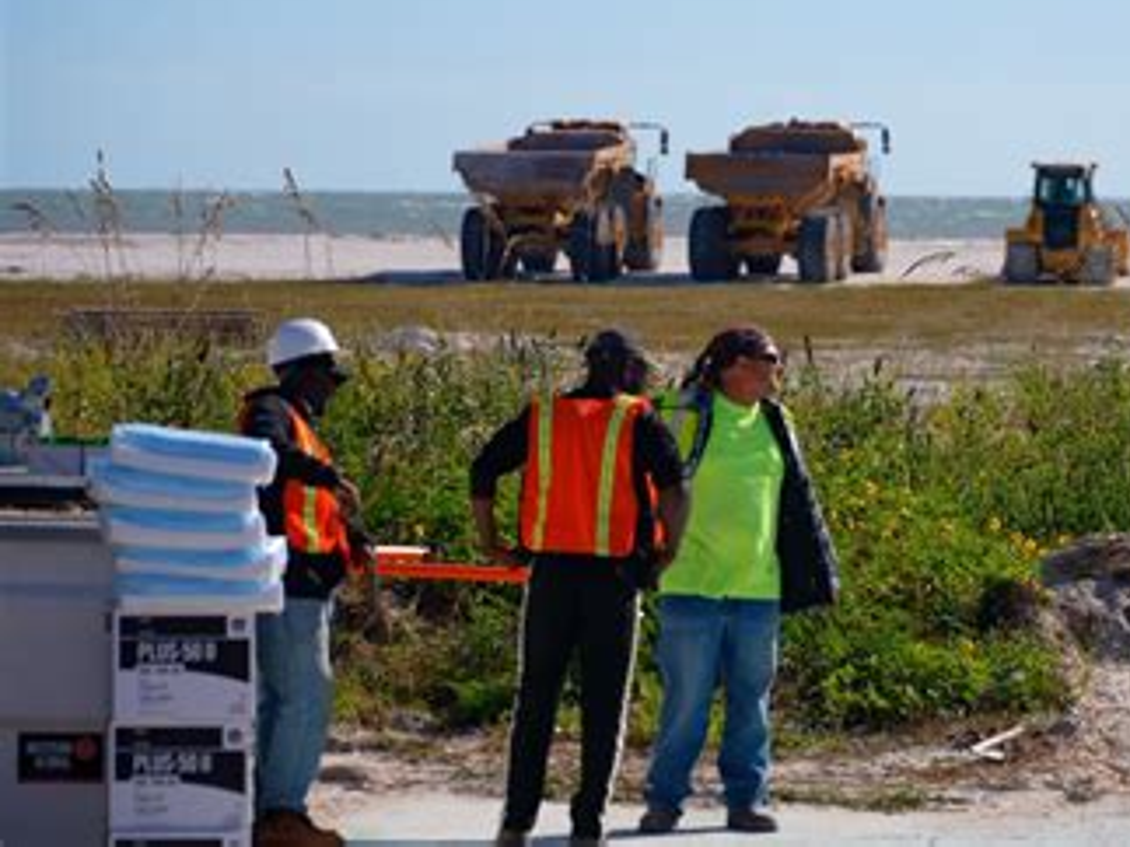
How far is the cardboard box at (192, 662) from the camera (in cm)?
1650.0
